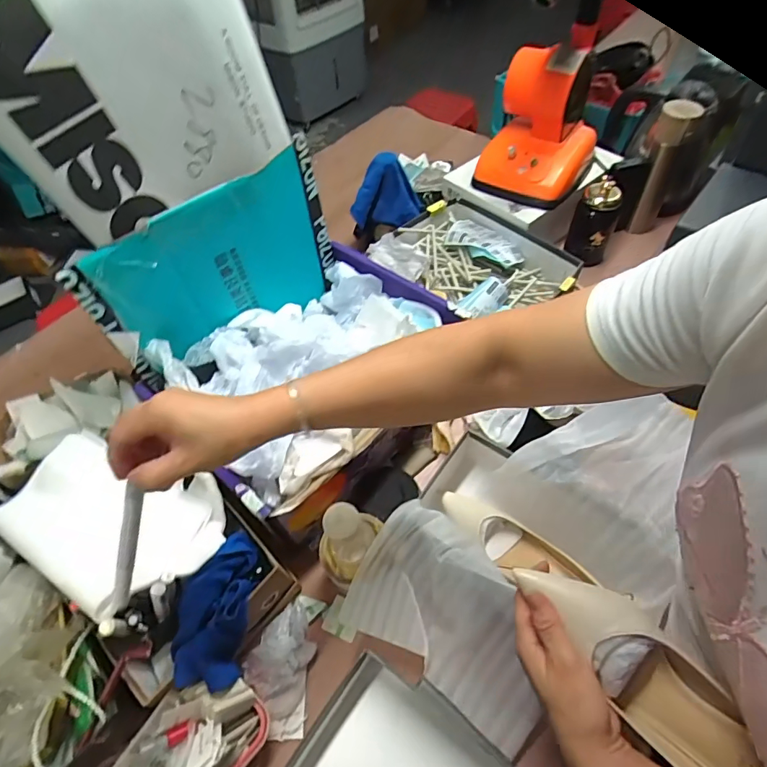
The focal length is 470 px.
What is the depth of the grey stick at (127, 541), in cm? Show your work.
Opposite edges: (135, 485), (118, 612)
Actual size ≈ 11.3 cm
Size in the image = √((135 - 118)² + (612 - 485)²) = 128 px
Depth = focal length · actual size / size in the image = 470 · 11.3 / 128 = 41.5 cm
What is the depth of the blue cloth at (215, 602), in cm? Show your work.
Opposite edges: (238, 531), (210, 693)
Actual size ≈ 18.6 cm
Size in the image = √((238 - 210)² + (693 - 531)²) = 164 px
Depth = focal length · actual size / size in the image = 470 · 18.6 / 164 = 53.3 cm
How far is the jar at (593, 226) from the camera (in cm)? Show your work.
Opposite edges: (609, 175), (580, 260)
Actual size ≈ 17.0 cm
Size in the image = √((609 - 580)² + (260 - 175)²) = 90 px
Depth = focal length · actual size / size in the image = 470 · 17.0 / 90 = 88.8 cm
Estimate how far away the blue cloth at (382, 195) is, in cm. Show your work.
Opposite edges: (376, 154), (411, 221)
Actual size ≈ 14.4 cm
Size in the image = √((411 - 376)² + (221 - 154)²) = 76 px
Depth = focal length · actual size / size in the image = 470 · 14.4 / 76 = 89.1 cm
